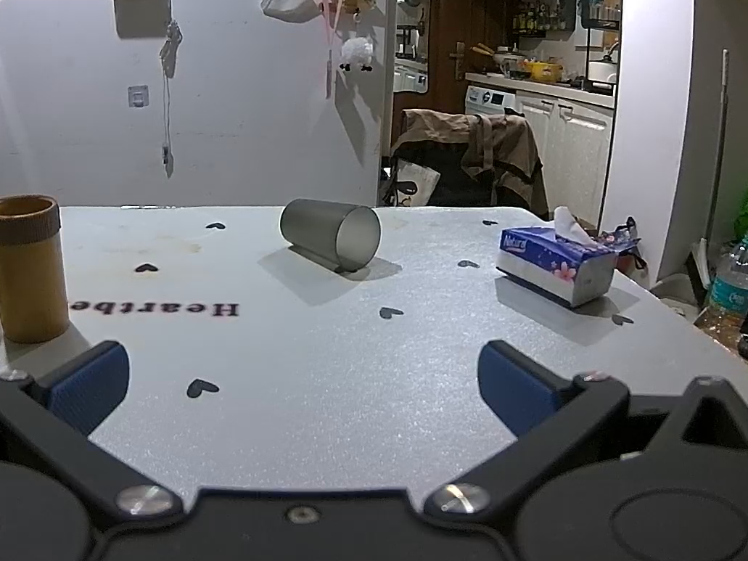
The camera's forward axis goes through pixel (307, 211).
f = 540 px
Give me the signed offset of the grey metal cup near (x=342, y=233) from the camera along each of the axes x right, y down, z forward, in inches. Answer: [1.4, 0.9, 23.6]
